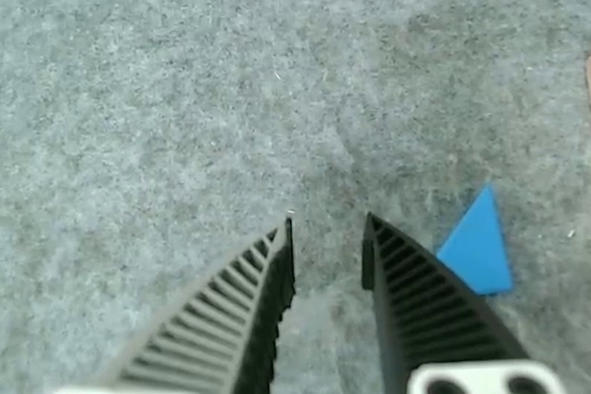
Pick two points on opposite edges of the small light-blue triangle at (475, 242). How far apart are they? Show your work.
True size ≈ 2.2 cm
Endpoints: (436, 252), (502, 237)
Apparent size = √((502 − 436)² + (252 − 237)²) = 68 px
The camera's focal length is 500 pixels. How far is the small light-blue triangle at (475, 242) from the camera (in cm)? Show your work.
Depth = focal length × true size ÷ apparent size = 500 × 2.2 ÷ 68 = 16.2 cm
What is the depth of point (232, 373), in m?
0.081
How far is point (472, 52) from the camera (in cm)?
19.3
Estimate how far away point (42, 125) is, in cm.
19.9
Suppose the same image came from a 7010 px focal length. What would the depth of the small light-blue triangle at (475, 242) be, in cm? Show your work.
Depth = focal length × true size ÷ apparent size = 7010 × 2.2 ÷ 68 = 226.8 cm
